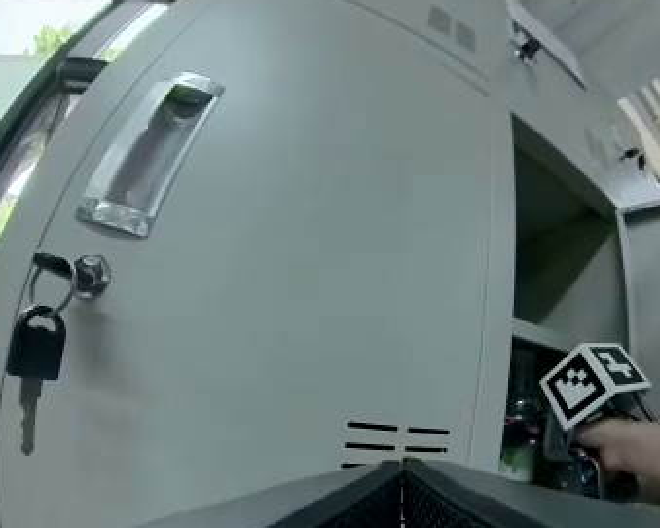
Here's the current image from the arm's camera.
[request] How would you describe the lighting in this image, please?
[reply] The scene is lit well enough to see clearly, with bright light at the upper left and darker shadows inside the compartment on the right.
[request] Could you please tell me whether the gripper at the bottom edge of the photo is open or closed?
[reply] The gripper looks closed, with its two dark fingertips meeting in the middle.
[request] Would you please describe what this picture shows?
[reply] A wide-angle view shows pale grey metal lockers, with keys hanging from a lock on the left and a hand with a device bearing a black-and-white marker cube at an open compartment on the right.
[request] The spot at 439,119 vs the spot at 339,480, which is nearer the lens?
[reply] Of the spot at 439,119 and the spot at 339,480, the lower depth value goes to the spot at 339,480.
